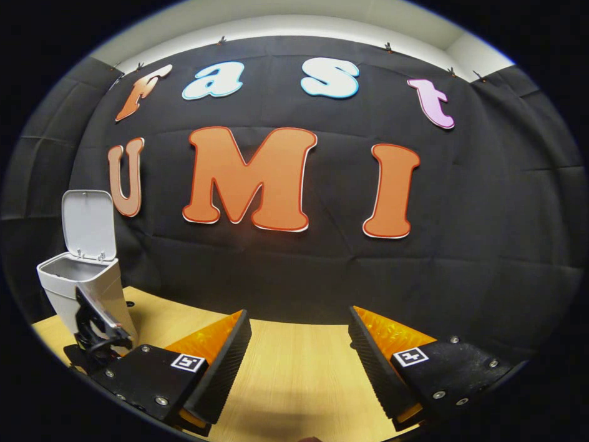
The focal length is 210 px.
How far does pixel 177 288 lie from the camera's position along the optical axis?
60.4 cm

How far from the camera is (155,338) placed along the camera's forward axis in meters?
0.39

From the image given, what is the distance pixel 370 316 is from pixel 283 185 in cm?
45.5

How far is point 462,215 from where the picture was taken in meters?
0.56

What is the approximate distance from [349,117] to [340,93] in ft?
0.36

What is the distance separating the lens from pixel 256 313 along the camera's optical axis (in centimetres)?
62.9

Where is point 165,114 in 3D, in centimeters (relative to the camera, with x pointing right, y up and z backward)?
(-46.9, 44.5, -51.4)

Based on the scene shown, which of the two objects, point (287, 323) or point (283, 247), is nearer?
point (283, 247)

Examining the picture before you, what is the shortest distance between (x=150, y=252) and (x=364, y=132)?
84.6 centimetres

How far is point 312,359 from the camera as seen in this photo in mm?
446

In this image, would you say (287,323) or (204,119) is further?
(287,323)

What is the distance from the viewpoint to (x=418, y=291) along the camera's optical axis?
23.72 inches

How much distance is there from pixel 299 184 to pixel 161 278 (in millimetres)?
617

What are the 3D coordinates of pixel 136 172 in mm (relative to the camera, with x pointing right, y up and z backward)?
(-539, 193, -508)

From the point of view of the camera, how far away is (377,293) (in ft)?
1.98

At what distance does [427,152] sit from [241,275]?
30.07 inches

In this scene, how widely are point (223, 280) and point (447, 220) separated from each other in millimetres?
804

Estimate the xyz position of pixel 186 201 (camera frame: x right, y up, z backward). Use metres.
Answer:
(-0.329, 0.070, -0.542)

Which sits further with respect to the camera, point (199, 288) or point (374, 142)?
point (199, 288)

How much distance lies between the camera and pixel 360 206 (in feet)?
1.79

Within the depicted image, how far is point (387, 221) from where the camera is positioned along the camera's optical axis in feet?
1.82
